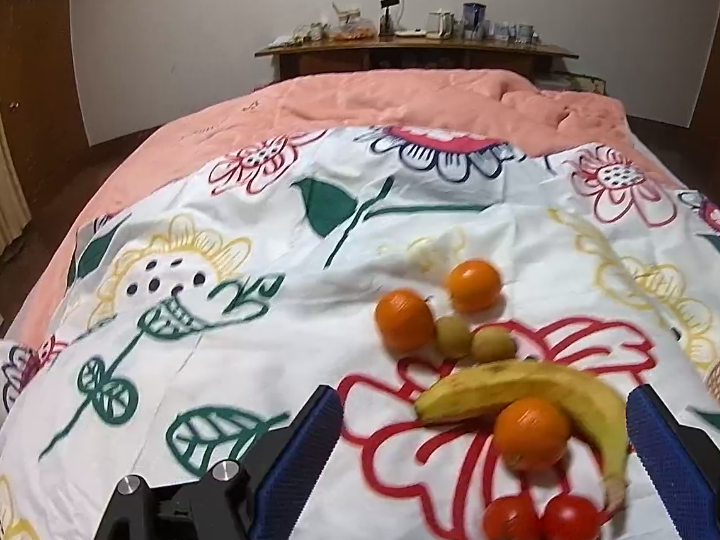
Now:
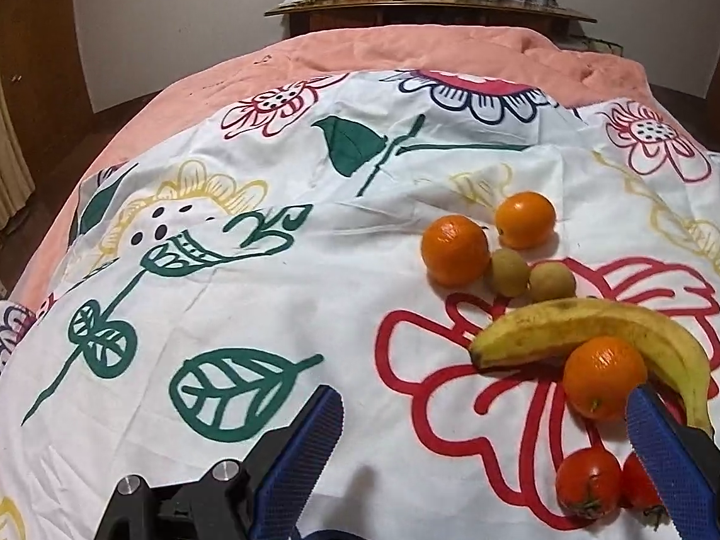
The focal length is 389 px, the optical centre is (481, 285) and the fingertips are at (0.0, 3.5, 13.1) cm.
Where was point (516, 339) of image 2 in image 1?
[451, 400]
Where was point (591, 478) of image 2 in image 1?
[508, 521]
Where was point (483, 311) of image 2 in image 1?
[432, 371]
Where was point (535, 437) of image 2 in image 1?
[468, 483]
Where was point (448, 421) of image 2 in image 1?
[392, 469]
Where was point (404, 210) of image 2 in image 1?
[364, 281]
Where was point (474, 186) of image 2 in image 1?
[428, 254]
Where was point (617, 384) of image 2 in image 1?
[536, 440]
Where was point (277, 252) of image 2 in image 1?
[254, 320]
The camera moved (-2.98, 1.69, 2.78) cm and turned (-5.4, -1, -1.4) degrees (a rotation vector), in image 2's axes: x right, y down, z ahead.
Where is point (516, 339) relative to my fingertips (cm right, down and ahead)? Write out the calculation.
Same point in image 1: (451, 400)
Lens distortion: small
Without the rotation = (451, 400) rotated by (5.4, 1, 1.4) degrees = (456, 360)
Parallax in x = 456 − 516 = -60 px
Pixels from centre = 456 − 481 = -25 px
Depth = (focal length × move right − pixels from centre × move ahead) / parallax = (389 × (-2.98) − (-25) × 2.78) / (-60) = (-1159.22 − (-69.5)) / (-60) = -1089.72 / (-60) = 18.2 cm
Right of the camera = (x − centre x) × depth / focal length = (516 − 481) × 18.2 / 389 = 1.6 cm
Down from the camera = (y − centre y) × depth / focal length = (339 − 285) × 18.2 / 389 = 2.5 cm
From the fingertips = (right, down, depth) − fingertips = (1.6, 2.5, 18.2) − (0.0, 3.5, 13.1) = (1.6, -1.0, 5.1) cm
Between the fingers? no
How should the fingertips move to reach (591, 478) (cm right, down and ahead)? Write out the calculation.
Same point in image 1: (508, 521)
Lens distortion: too large to triangulate
Estimated depth ≈ 13.1 cm
Right of the camera ≈ 4.2 cm
Down from the camera ≈ 7.4 cm
From the fingertips = (right, down, depth) − fingertips = (4.2, 7.4, 13.1) − (0.0, 3.5, 13.1) = (4.2, 3.9, 0.0) cm
Between the fingers? no
